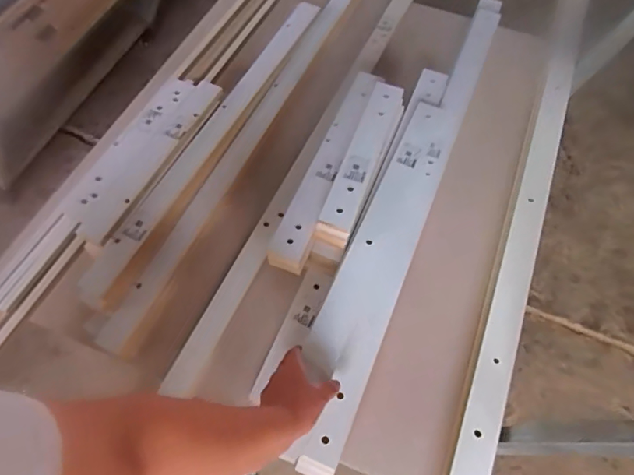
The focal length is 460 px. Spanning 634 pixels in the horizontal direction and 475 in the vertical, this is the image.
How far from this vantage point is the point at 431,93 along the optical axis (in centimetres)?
100.5

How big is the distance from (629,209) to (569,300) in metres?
0.48

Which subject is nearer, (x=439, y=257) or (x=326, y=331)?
(x=326, y=331)

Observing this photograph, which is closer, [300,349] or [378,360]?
[300,349]

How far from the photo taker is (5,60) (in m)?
1.31

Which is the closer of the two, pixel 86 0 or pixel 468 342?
pixel 468 342

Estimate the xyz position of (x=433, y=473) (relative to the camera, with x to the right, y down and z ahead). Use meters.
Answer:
(0.181, 0.367, 0.714)

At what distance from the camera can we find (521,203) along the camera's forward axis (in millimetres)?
929

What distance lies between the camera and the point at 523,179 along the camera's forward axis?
3.139ft

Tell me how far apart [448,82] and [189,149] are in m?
0.59

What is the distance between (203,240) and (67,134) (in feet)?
4.00

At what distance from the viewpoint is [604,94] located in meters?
1.84

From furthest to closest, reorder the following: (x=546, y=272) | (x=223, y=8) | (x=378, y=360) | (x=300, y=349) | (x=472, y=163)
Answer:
(x=546, y=272), (x=223, y=8), (x=472, y=163), (x=378, y=360), (x=300, y=349)

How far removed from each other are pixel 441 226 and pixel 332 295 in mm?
269

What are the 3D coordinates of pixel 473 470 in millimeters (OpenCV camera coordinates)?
(235, 351, 693)

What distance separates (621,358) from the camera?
4.670 feet

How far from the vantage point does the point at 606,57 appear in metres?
1.06

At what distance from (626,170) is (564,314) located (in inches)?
27.52

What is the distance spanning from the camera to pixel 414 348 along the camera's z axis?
2.652 feet

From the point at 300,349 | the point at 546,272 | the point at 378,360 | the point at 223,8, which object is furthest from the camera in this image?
the point at 546,272

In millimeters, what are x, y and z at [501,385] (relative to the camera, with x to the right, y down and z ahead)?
(298, 240, 744)

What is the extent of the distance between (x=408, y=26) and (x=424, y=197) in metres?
0.57

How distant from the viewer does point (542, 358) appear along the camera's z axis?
54.64 inches
